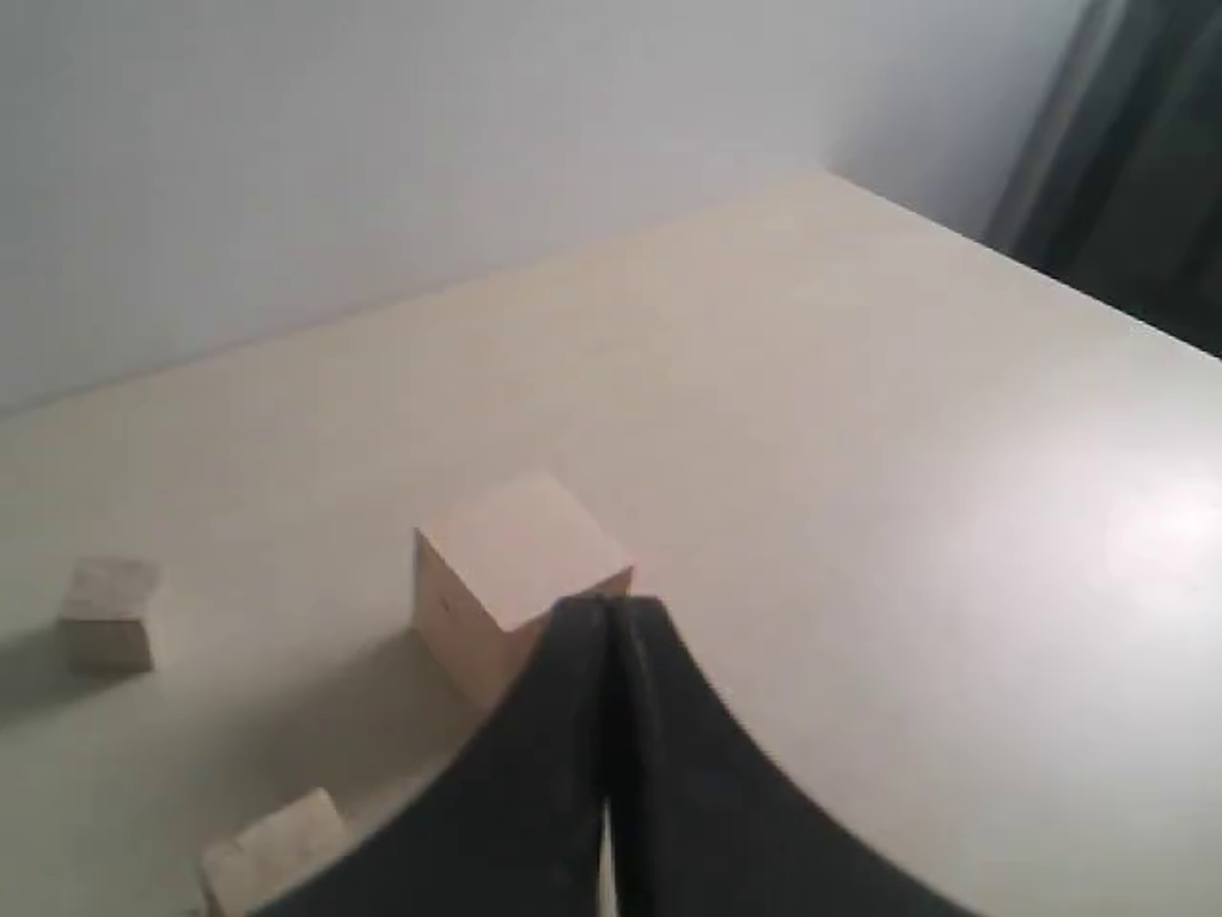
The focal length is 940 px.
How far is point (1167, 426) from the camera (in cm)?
74.9
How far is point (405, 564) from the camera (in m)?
0.547
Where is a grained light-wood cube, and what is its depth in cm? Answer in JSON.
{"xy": [520, 549], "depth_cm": 46.0}
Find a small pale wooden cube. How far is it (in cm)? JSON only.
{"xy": [107, 606], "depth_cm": 45.2}
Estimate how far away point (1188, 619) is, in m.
0.585
